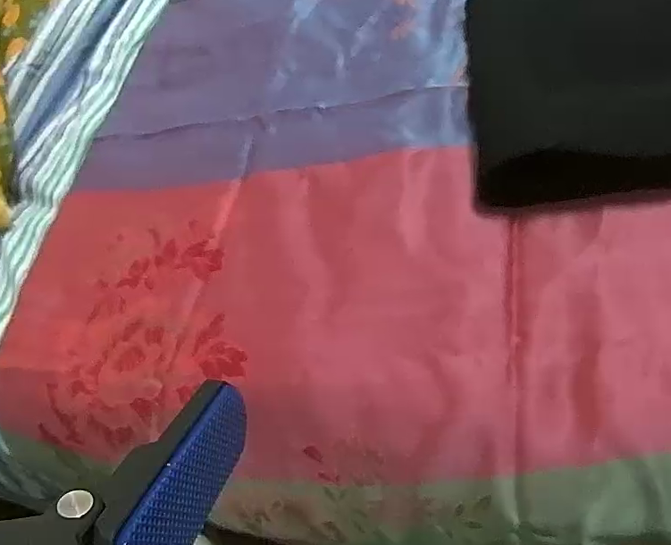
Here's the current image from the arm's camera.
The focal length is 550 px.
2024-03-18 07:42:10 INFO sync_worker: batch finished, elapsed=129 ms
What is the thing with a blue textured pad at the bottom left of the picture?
a gripper finger

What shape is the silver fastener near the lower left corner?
It is round, like a small disc.

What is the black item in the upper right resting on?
a shiny, color-banded cloth

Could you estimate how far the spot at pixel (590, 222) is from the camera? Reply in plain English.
Judging by eye, the spot at pixel (590, 222) is 31.7 cm from the camera.

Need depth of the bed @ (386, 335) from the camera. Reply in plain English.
The distance between the lens and the bed @ (386, 335) is 32.0 cm.

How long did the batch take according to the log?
129 ms

